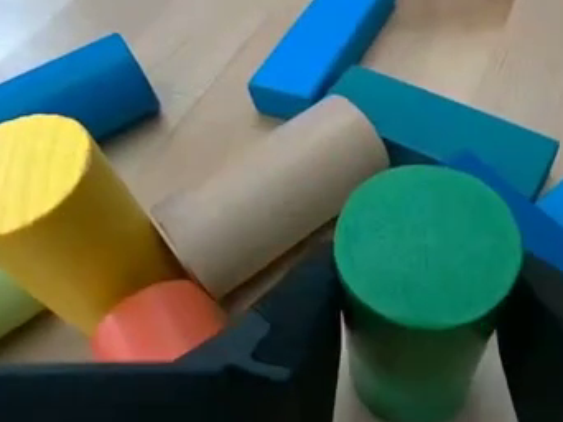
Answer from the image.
Q: Check this for me: is the plain wood cylinder located at (277, 193) wider than 0.06 meters? (yes/no)
A: no
Q: Horizontally in the photo, is the path from the plain wood cylinder located at (277, 193) to the yellow cylinder located at (37, 203) to the right or to the left?
A: left
